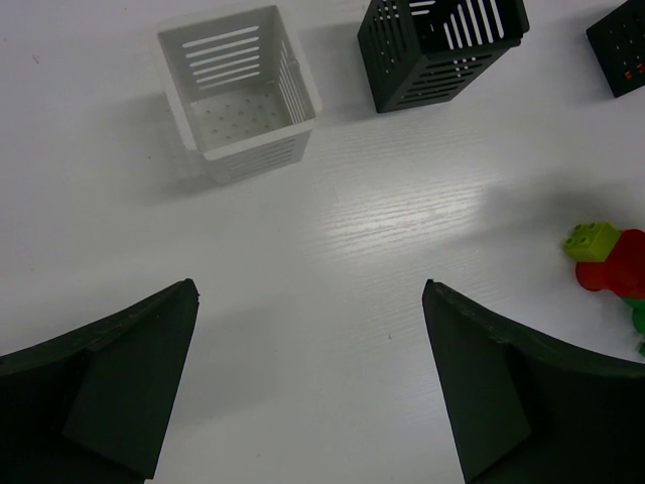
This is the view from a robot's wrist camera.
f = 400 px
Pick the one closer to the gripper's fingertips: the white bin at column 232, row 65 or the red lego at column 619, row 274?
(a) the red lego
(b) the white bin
b
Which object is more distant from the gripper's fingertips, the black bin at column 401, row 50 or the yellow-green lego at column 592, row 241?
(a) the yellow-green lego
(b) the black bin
a
